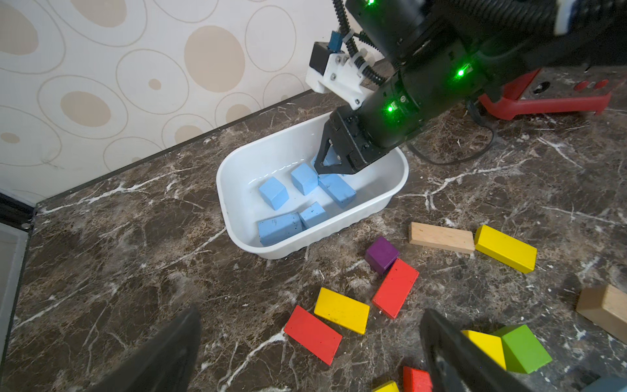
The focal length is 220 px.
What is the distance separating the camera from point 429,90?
0.599ft

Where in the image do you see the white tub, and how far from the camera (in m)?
[271, 146], 0.344 m

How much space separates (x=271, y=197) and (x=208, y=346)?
0.609 ft

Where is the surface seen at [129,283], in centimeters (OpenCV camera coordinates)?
(-25.2, 11.6, 30.4)

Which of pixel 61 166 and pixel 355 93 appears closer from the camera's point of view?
pixel 355 93

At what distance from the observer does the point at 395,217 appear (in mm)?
320

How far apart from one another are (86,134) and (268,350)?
0.456 meters

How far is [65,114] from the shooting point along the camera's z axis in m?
0.353

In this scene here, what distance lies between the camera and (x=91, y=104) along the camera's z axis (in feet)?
1.180

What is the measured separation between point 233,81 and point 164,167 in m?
0.206

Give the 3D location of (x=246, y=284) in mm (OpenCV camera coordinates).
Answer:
(-86, 111, 291)

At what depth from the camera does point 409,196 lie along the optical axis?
33.6 cm

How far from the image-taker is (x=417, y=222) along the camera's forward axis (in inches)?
12.34

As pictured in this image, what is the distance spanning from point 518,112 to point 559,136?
0.268ft

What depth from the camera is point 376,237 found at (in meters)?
0.308

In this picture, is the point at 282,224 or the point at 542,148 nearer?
the point at 282,224

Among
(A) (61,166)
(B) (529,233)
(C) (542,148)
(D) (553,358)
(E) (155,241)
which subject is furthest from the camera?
(A) (61,166)

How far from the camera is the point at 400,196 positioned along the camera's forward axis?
0.337 m
